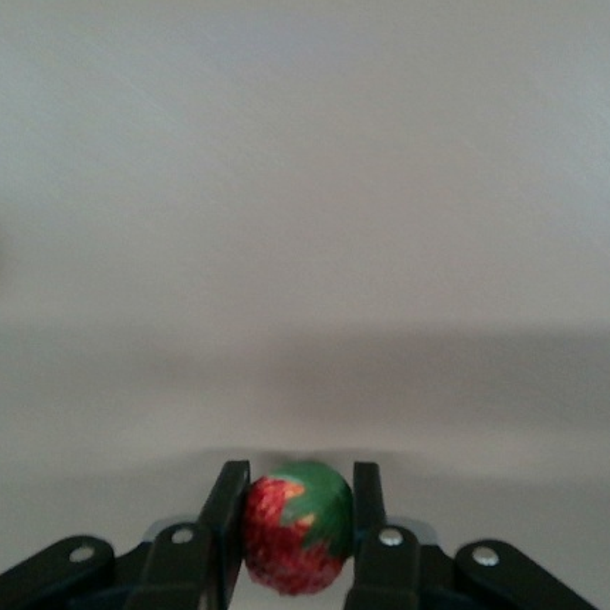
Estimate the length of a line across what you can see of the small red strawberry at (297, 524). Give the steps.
Physical size: about 3.1 cm
Endpoints: (297, 463), (297, 593)
Size in pixels = 593 - 463 = 130 px
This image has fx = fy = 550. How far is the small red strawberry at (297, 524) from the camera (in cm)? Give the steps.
Distance from the camera = focal length * physical size / size in pixels = 550 * 3.1 / 130 = 13.1 cm
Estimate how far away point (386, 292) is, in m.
0.164
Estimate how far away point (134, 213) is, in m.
0.159
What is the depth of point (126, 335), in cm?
16.3
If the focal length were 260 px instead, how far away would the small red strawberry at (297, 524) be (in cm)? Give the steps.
Distance from the camera = focal length * physical size / size in pixels = 260 * 3.1 / 130 = 6.2 cm
